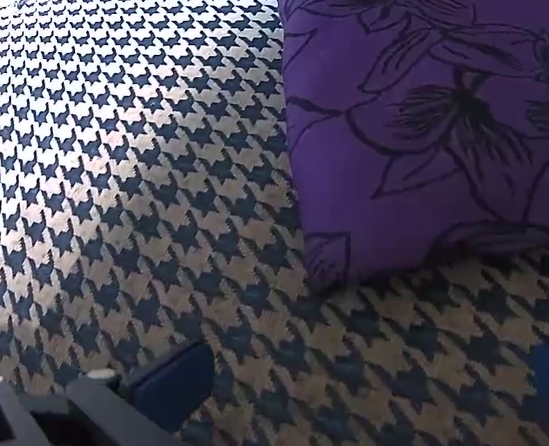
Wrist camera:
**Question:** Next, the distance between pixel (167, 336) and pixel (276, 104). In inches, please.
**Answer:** Approximately 5.9 inches.

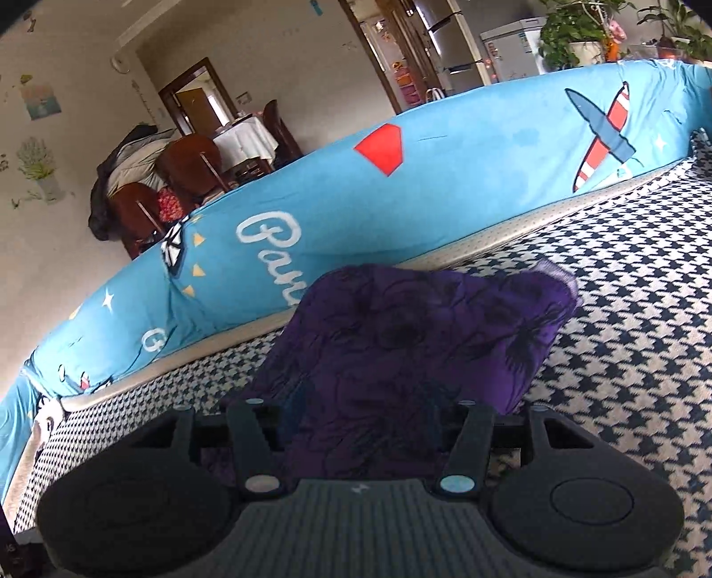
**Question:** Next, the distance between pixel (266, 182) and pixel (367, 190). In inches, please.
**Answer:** Approximately 5.2 inches.

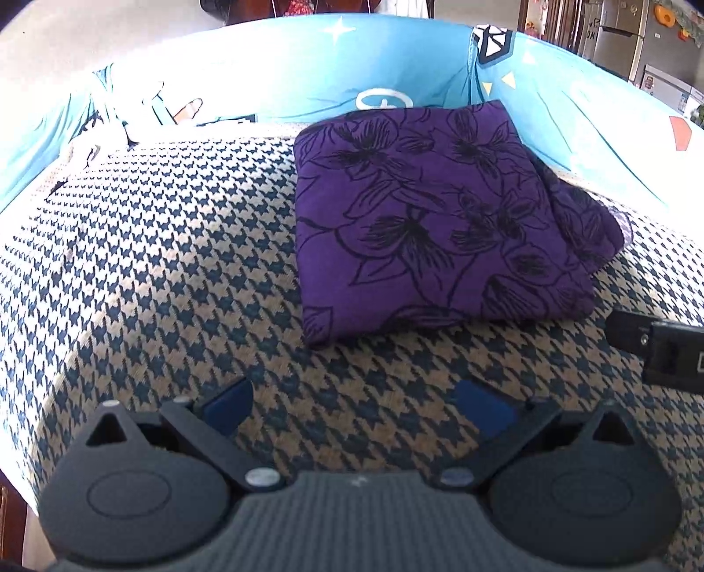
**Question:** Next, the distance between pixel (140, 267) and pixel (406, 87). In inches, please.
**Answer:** Approximately 14.8 inches.

